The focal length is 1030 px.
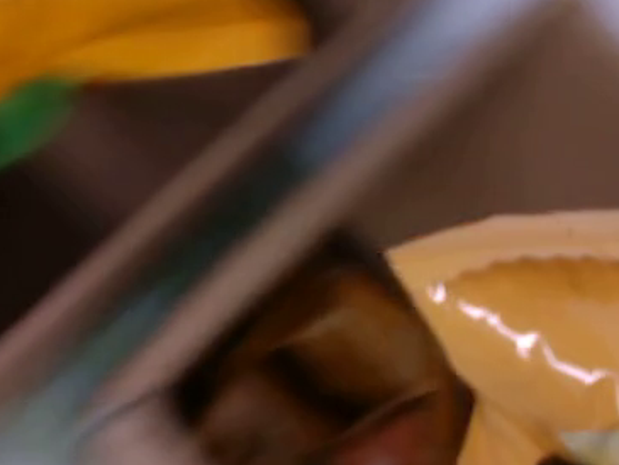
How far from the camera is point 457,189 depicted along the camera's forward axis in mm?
410

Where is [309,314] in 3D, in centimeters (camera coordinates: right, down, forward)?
(0.0, 3.3, 41.7)

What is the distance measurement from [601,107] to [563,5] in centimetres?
3.6

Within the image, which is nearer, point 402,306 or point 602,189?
point 602,189

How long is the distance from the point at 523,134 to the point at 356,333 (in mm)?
105

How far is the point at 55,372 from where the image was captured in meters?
0.413

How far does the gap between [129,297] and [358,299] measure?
0.097 meters

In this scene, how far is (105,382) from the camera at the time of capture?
418 millimetres

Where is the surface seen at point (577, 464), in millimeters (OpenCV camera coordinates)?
(28, 25, 112)

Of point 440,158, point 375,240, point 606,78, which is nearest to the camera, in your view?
point 606,78

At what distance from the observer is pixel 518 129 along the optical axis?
36.9cm

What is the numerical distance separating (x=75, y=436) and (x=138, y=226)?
0.500 feet

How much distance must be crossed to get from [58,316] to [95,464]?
0.154m

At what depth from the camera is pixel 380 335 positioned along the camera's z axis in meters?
0.420

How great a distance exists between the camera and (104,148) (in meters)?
0.451

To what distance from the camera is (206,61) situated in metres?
0.318

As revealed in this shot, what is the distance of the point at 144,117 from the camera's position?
46.1cm

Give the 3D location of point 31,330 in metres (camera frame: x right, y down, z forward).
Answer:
(-0.072, 0.025, 0.262)

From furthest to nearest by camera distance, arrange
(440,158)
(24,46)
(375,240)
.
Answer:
(375,240), (440,158), (24,46)

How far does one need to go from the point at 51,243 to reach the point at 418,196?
15.5 cm

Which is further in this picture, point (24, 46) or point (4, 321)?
point (4, 321)

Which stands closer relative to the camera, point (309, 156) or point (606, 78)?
point (606, 78)

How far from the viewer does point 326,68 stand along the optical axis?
33.2 centimetres
